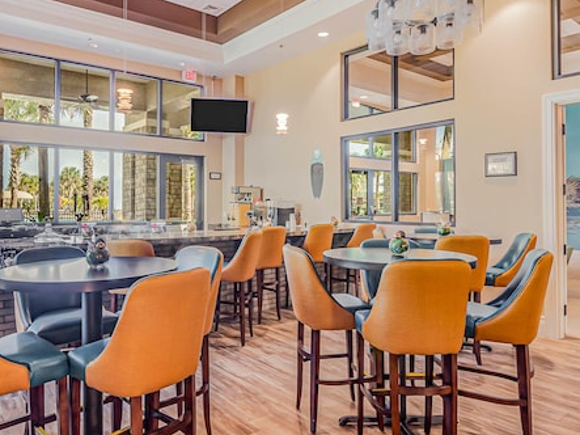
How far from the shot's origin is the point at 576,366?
157 inches

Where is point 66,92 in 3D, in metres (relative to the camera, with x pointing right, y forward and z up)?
(-3.76, 7.12, 2.10)

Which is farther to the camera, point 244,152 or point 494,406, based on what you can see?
point 244,152

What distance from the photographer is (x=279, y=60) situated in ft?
26.4

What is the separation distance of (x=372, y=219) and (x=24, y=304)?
539 centimetres

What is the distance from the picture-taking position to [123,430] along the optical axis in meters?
2.06

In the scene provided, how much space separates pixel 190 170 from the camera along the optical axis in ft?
29.1

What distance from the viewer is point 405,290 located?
6.97ft

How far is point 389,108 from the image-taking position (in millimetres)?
6641

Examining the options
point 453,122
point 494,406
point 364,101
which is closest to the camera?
point 494,406

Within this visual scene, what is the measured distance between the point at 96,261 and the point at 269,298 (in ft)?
11.7

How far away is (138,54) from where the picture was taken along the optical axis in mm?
7405

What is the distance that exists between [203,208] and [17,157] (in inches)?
139

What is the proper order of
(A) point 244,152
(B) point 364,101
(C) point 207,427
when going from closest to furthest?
(C) point 207,427
(B) point 364,101
(A) point 244,152

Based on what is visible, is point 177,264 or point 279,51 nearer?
point 177,264

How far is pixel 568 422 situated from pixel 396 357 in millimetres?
1452

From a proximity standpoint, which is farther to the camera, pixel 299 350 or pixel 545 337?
pixel 545 337

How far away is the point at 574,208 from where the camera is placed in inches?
409

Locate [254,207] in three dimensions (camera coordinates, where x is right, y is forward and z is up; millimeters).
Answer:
(-585, 7195, 162)

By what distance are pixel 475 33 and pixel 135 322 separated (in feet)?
12.8

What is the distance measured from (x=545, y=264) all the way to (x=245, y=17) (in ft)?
19.9

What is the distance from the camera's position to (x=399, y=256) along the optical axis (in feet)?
9.48

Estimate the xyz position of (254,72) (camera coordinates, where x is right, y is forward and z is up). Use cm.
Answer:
(-71, 869, 284)
